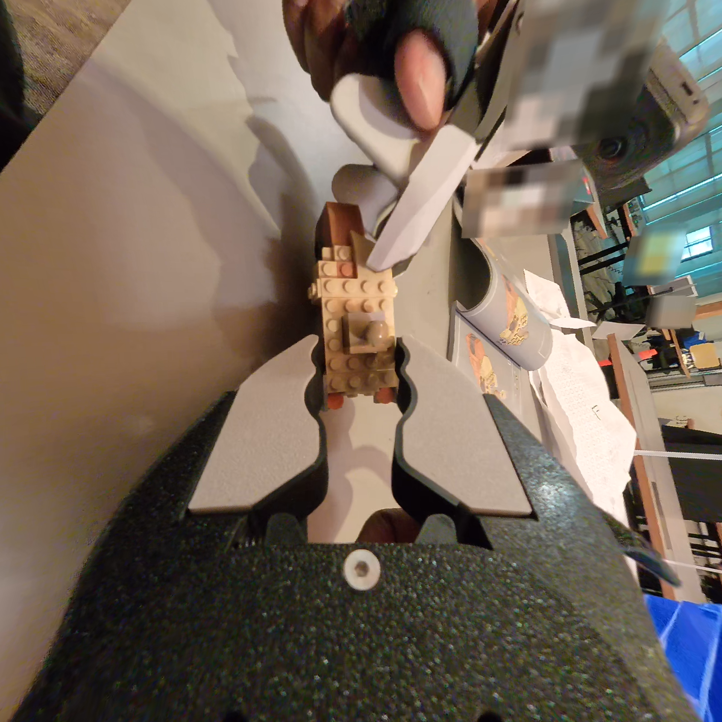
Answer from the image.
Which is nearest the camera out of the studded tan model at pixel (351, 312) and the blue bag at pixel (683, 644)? That would be the studded tan model.
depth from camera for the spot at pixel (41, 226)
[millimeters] The depth is 104 millimeters.
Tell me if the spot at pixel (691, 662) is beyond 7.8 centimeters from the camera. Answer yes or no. yes
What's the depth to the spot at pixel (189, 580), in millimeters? Looks like 48 millimeters.
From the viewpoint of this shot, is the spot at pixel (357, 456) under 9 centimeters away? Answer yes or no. no
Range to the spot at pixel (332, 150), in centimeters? Roughly 21.4 centimeters.
